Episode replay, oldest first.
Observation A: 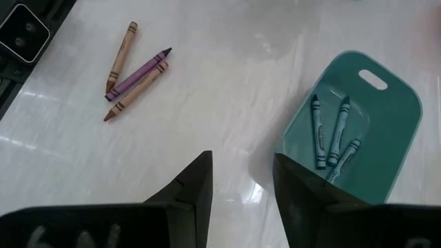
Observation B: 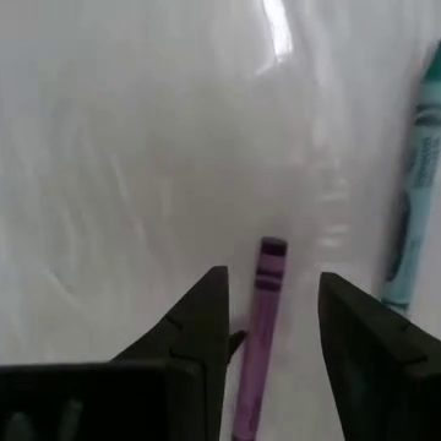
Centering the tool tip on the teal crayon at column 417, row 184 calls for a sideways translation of 44 mm to the right.
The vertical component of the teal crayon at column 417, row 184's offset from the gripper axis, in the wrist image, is 25 mm up.
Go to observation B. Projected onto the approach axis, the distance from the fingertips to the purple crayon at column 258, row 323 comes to 11 mm.
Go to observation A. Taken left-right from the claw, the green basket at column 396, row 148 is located 163 mm to the right.
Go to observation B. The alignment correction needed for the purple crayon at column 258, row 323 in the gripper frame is 5 mm to the left and 19 mm down.
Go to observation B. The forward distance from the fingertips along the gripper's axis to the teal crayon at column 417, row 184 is 22 mm.
